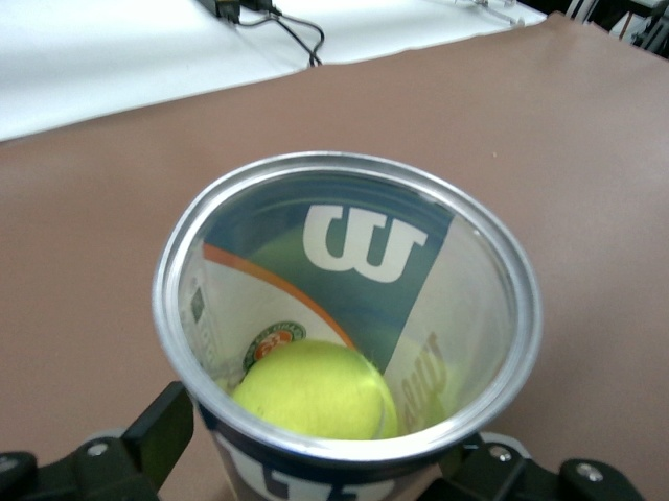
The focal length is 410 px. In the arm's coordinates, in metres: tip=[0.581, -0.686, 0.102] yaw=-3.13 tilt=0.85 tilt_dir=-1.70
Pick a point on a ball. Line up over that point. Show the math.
Ball: pixel (315, 388)
Where the gripper would land: (312, 407)
Gap right in the picture ≈ 0.000 m
Gap up in the picture ≈ 0.003 m
Picture right, in the arm's axes = (cos(yaw), sin(yaw)) = (cos(-3.13), sin(-3.13)) = (-1.000, -0.012)
Picture up, in the arm's axes = (-sin(yaw), cos(yaw)) = (0.012, -1.000)
Move = gap right × picture right + gap up × picture up = 0.000 × (-1.000, -0.012) + 0.003 × (0.012, -1.000) = (0.000, -0.003) m
Goal = tip + move = (0.581, -0.686) + (0.000, -0.003) = (0.581, -0.689) m
Distance to move = √(0.000² + (-0.003)²) = 0.003 m
Already lined up (within 0.02 m)? 0.003 < 0.02, so yes
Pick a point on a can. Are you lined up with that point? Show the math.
Can: pixel (346, 273)
Where the gripper would land: (312, 407)
Gap right in the picture ≈ 0.011 m
Gap up in the picture ≈ 0.049 m
Picture right, in the arm's axes = (cos(yaw), sin(yaw)) = (cos(-3.13), sin(-3.13)) = (-1.000, -0.012)
Picture up, in the arm's axes = (-sin(yaw), cos(yaw)) = (0.012, -1.000)
Move = gap right × picture right + gap up × picture up = 0.011 × (-1.000, -0.012) + 0.049 × (0.012, -1.000) = (-0.010, -0.049) m
Goal = tip + move = (0.581, -0.686) + (-0.010, -0.049) = (0.571, -0.735) m
Distance to move = √((-0.010)² + (-0.049)²) = 0.050 m
Lined up (within 0.02 m)? 0.050 ≥ 0.02, so no
